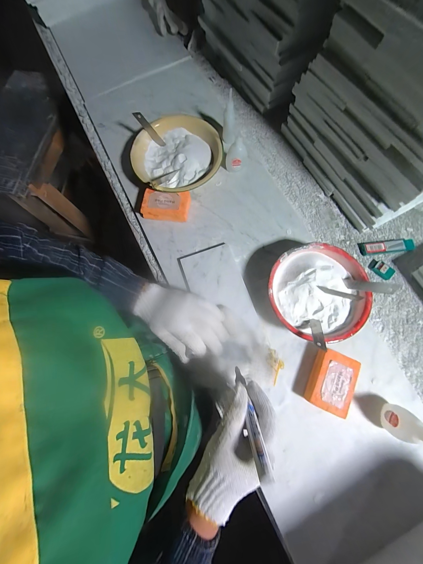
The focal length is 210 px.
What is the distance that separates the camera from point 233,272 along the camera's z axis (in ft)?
1.35

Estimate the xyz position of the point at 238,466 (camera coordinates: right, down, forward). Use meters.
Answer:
(0.028, 0.194, 0.222)

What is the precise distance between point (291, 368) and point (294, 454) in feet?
0.43

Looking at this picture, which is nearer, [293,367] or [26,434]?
[26,434]

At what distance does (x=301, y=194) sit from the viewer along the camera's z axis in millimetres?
464

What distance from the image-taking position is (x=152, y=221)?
0.44m

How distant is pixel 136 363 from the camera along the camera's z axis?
0.831 ft

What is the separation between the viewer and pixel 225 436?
23.8 centimetres

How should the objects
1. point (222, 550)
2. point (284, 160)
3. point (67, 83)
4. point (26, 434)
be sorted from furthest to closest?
point (222, 550) > point (67, 83) > point (284, 160) > point (26, 434)

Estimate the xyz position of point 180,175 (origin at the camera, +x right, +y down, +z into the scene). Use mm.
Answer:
(-64, -222, 439)

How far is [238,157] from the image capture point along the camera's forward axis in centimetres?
43.0

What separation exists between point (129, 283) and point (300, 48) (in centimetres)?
52.8

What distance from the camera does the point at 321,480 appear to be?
332 millimetres

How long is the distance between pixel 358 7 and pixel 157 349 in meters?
0.60

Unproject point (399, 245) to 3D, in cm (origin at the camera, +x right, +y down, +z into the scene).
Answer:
(37.3, -7.2, 41.8)

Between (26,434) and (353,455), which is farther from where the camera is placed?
(353,455)

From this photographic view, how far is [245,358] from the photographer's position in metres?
0.36

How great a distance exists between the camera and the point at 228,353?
0.36m

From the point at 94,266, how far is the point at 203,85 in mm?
544

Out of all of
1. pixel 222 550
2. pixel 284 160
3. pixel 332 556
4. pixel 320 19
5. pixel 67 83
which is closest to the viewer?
pixel 332 556

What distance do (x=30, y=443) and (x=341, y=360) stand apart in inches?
15.39

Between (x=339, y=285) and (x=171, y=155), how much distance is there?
1.392 feet

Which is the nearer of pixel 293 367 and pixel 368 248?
pixel 293 367
